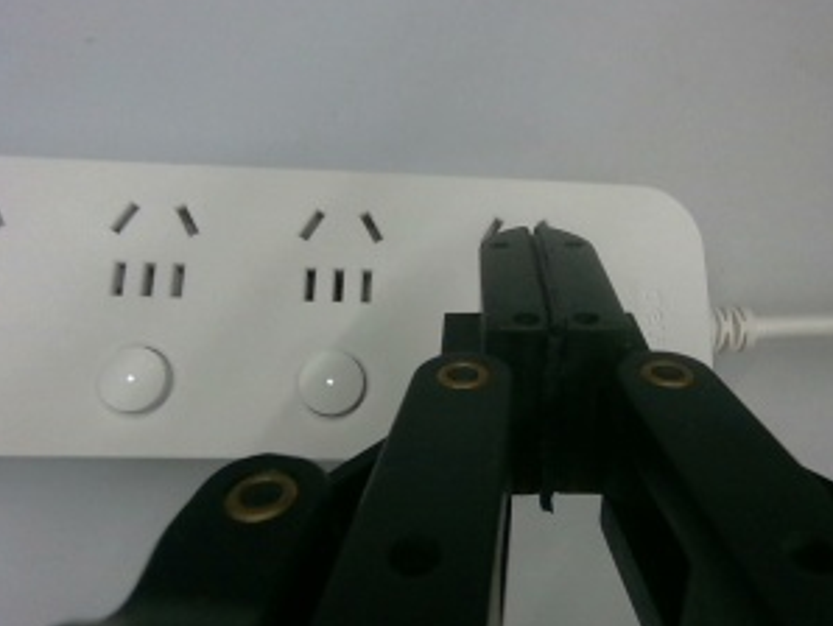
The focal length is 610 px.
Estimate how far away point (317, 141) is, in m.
0.179
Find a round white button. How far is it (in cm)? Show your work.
Pixel: (331, 373)
Edge pixels: (300, 384), (364, 384)
Apparent size = 364 - 300 = 64 px
True size ≈ 1.4 cm
Depth = focal length · true size / apparent size = 610 · 1.4 / 64 = 13.3 cm
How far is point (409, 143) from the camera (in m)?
0.181
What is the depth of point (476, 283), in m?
0.143
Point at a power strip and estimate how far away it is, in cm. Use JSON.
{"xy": [157, 311], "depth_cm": 13.5}
